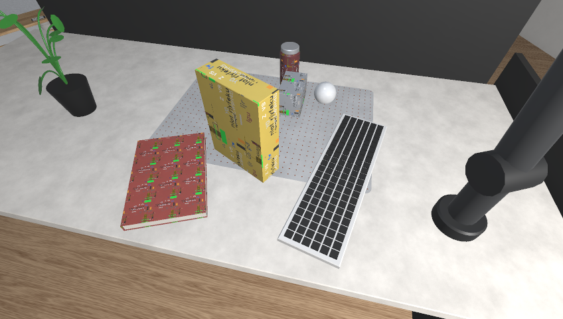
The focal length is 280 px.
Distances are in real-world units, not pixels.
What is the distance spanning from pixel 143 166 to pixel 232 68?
0.32 meters

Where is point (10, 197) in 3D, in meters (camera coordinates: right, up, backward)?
(-0.610, -0.086, -0.624)

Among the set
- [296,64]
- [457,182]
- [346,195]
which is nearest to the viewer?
[346,195]

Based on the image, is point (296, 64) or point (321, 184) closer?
point (321, 184)

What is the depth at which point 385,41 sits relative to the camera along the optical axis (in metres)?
1.00

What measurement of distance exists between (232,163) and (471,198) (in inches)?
20.12

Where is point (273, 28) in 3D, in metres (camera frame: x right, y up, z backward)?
(-0.029, 0.495, -1.050)

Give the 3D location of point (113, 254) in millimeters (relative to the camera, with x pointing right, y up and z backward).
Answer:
(-885, -501, -1454)

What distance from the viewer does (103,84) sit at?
92.0 cm

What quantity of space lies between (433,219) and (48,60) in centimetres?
93.0

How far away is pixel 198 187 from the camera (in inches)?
24.52

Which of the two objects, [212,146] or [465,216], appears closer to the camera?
[465,216]

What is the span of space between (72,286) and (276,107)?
148.4 cm

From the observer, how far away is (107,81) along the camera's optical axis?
3.052 ft

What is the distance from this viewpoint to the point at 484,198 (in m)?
0.49

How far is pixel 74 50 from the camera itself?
106.7 centimetres

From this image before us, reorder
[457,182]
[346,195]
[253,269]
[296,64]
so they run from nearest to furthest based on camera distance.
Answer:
[253,269]
[346,195]
[457,182]
[296,64]

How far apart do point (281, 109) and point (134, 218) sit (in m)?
0.47

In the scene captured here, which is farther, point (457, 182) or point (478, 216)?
point (457, 182)

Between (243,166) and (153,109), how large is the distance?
1.226 ft

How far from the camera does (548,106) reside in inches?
14.22

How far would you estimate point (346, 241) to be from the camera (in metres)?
0.55

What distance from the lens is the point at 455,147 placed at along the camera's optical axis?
2.436 feet
